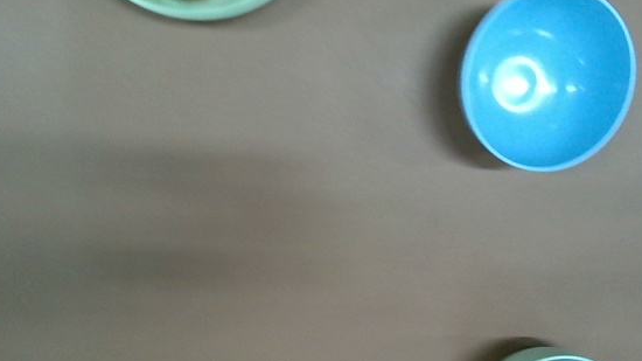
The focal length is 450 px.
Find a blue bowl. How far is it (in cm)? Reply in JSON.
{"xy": [548, 67], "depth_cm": 37.1}
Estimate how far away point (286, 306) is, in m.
0.415
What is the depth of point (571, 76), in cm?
36.9
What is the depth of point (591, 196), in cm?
41.7
